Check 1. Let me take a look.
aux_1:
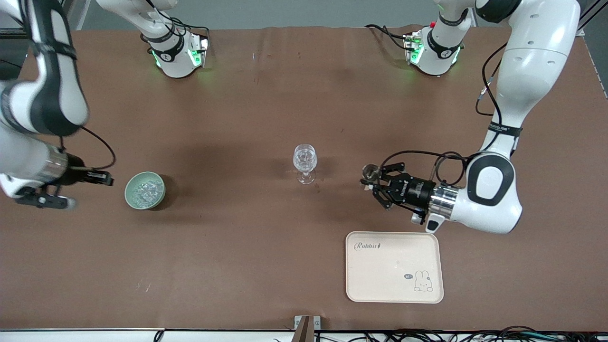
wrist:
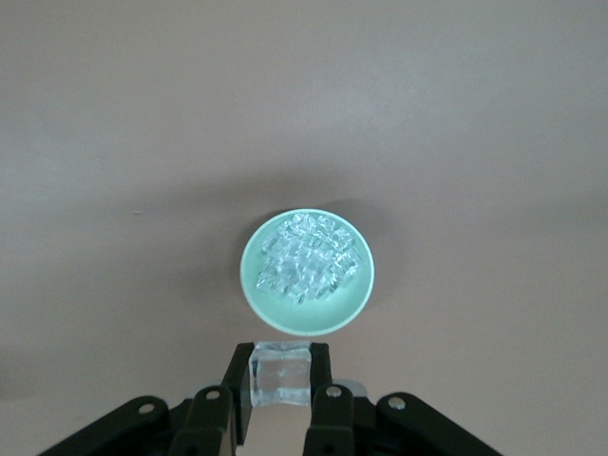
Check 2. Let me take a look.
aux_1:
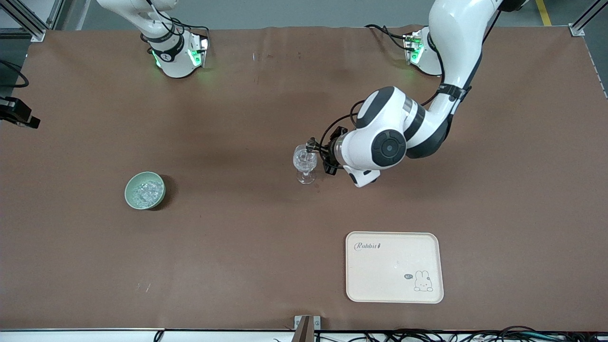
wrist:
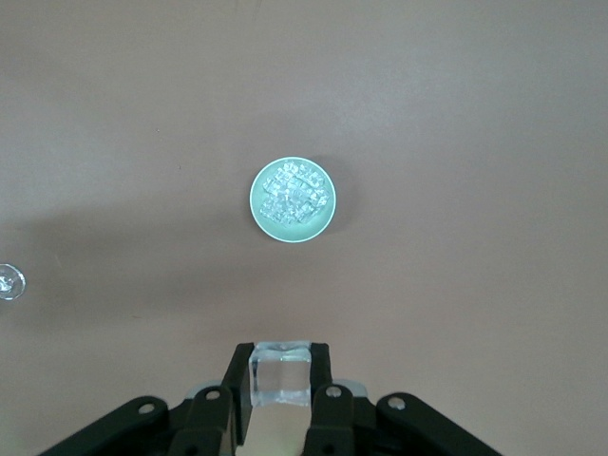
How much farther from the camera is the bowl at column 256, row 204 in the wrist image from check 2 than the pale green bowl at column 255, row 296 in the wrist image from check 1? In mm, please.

201 mm.

